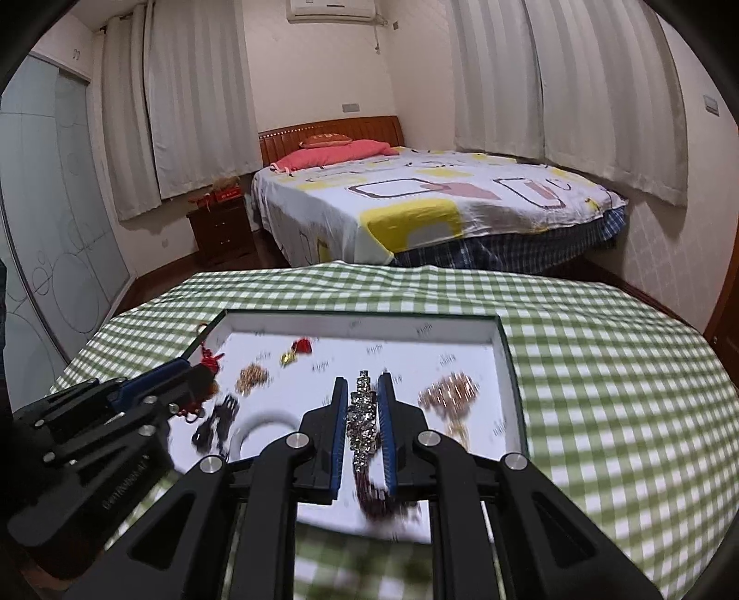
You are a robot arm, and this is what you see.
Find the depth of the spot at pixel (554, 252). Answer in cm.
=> Estimated at 76.9cm.
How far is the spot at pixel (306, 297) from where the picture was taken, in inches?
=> Around 15.8in.
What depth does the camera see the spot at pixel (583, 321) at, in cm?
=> Around 28.1cm.
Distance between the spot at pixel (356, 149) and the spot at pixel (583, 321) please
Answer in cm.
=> I get 209.7cm.
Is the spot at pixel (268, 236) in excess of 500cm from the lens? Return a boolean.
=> false
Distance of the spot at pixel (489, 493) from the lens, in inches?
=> Approximately 2.4in.
